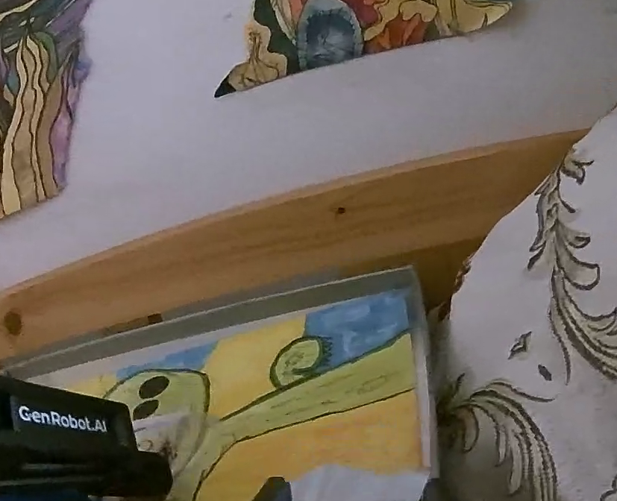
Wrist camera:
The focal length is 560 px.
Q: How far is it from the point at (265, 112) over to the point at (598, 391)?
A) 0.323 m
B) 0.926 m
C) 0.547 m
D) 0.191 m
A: A) 0.323 m
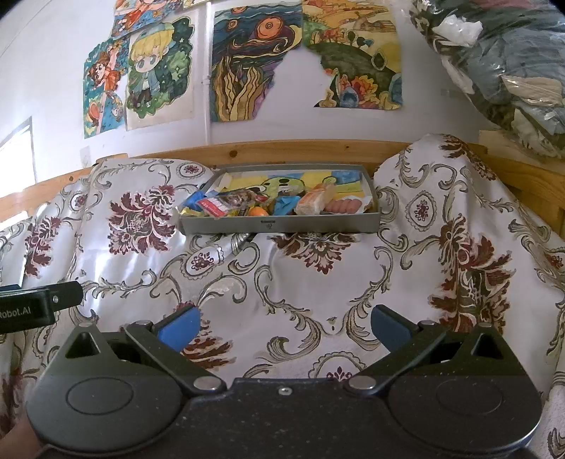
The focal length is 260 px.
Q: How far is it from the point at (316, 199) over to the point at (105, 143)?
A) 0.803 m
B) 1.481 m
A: A) 0.803 m
